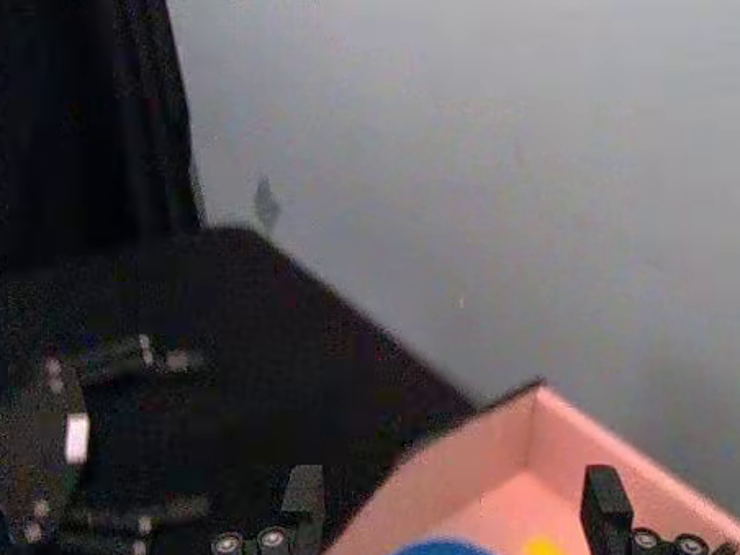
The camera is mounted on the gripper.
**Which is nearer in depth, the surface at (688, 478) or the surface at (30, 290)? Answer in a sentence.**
Depth-wise, of the surface at (688, 478) and the surface at (30, 290), the nearer is the surface at (688, 478).

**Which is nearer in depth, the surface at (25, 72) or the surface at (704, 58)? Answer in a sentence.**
Depth-wise, of the surface at (25, 72) and the surface at (704, 58), the nearer is the surface at (704, 58).

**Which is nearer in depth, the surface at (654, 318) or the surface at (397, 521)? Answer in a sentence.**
Depth-wise, of the surface at (654, 318) and the surface at (397, 521), the nearer is the surface at (397, 521).

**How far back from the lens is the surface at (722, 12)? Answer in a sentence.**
As far as I can tell, the surface at (722, 12) is 268 millimeters from the camera.

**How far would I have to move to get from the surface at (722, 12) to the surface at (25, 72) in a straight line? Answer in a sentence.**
The 3D distance between the surface at (722, 12) and the surface at (25, 72) comes to 746 millimeters.

